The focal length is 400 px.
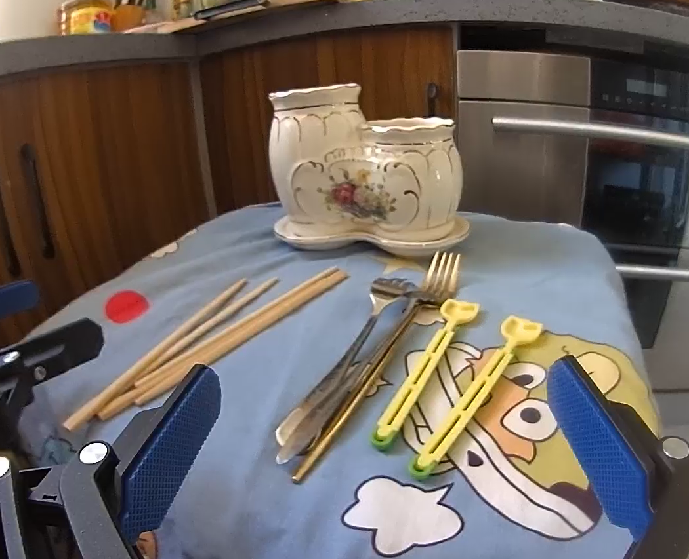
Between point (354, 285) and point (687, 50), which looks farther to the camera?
point (687, 50)

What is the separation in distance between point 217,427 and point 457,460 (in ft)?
0.379

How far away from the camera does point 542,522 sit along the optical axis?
0.120m

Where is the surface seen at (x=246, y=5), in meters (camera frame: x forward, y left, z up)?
(0.478, 0.154, 0.393)

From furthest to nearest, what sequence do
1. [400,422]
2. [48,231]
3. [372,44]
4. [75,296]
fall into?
[372,44] → [75,296] → [48,231] → [400,422]

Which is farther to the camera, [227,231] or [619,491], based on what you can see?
[227,231]

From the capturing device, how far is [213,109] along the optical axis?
26.74 inches

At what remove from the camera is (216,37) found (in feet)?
1.924

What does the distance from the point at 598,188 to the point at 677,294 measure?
25.3cm

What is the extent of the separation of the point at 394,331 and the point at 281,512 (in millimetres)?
130

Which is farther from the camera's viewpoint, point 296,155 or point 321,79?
point 321,79

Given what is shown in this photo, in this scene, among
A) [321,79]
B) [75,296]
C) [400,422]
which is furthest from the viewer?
[321,79]

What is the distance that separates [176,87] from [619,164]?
75.0 centimetres

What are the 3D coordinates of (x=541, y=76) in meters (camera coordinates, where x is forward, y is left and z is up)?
(0.473, -0.275, 0.289)

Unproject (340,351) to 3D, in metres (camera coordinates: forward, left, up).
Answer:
(0.240, 0.003, -0.043)

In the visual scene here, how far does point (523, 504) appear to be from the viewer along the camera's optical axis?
13.0 cm

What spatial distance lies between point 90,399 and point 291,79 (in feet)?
1.876

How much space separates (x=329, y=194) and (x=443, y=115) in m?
0.315

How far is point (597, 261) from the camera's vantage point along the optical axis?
309mm

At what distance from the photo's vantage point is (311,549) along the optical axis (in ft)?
0.414

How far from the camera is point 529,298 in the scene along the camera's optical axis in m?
0.271

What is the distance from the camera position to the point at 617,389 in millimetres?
171

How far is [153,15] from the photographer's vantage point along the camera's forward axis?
33.27 inches
